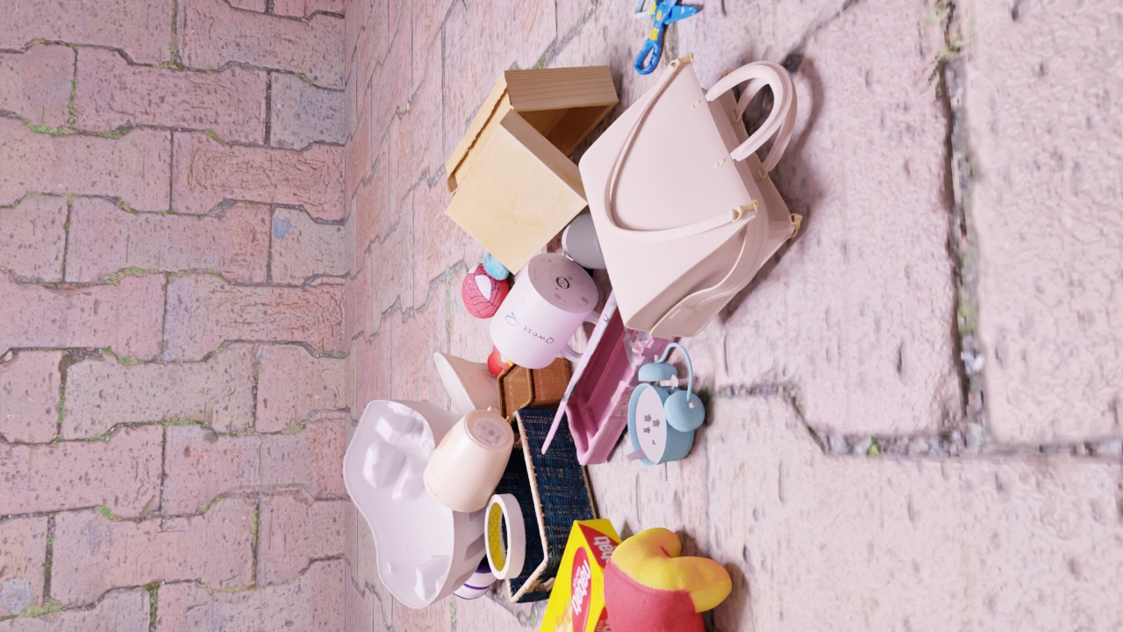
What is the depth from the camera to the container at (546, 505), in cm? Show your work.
Opposite edges: (522, 409), (545, 600)
True size parallel to the image plane ≈ 22.6 cm
Size in pixels = √((545 - 522)² + (600 - 409)²) = 192 px
Focal length ≈ 810 px
Distance from the camera = focal length × true size / size in pixels = 810 × 22.6 / 192 = 95.3 cm
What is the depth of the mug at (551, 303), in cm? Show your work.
Opposite edges: (578, 264), (502, 359)
True size parallel to the image plane ≈ 13.1 cm
Size in pixels = √((578 - 502)² + (359 - 264)²) = 122 px
Distance from the camera = focal length × true size / size in pixels = 810 × 13.1 / 122 = 87.0 cm
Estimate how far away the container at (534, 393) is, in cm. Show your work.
Opposite edges: (496, 385), (572, 372)
True size parallel to the image plane ≈ 9.3 cm
Size in pixels = √((572 - 496)² + (385 - 372)²) = 77 px
Distance from the camera = focal length × true size / size in pixels = 810 × 9.3 / 77 = 97.8 cm
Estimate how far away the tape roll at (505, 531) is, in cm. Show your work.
Opposite edges: (502, 494), (506, 579)
True size parallel to the image plane ≈ 9.8 cm
Size in pixels = √((506 - 502)² + (579 - 494)²) = 85 px
Distance from the camera = focal length × true size / size in pixels = 810 × 9.8 / 85 = 93.4 cm
